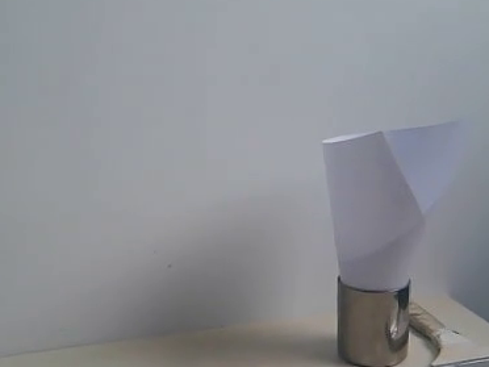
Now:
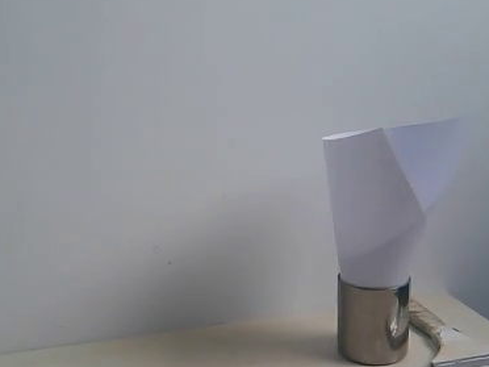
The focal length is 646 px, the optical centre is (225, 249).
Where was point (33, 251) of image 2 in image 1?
[33, 254]
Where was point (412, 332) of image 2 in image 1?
[412, 334]
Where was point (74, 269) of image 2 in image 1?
[74, 271]
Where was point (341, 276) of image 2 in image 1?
[341, 279]
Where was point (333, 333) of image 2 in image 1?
[333, 336]
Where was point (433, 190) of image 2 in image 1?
[432, 192]
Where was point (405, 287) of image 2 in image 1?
[405, 289]
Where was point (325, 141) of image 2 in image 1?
[324, 144]
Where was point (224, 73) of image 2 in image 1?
[224, 76]
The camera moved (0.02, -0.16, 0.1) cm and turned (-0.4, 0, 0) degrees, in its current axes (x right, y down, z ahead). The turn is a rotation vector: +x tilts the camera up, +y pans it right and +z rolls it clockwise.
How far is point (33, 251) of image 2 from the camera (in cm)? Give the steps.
In image 1: (33, 254)
Lens distortion: small
With the camera's turn undone = (33, 254) rotated by (0.4, 0, 0) degrees = (33, 249)
Shift in y = 249 − 251 = -2 px, too small to triangulate
Depth by eye ≈ 65.7 cm
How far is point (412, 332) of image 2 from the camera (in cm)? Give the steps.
In image 1: (412, 334)
Lens distortion: small
With the camera's turn undone = (412, 334) rotated by (0.4, 0, 0) degrees = (412, 329)
Shift in y = 329 − 332 = -3 px, too small to triangulate
Depth by eye ≈ 68.6 cm
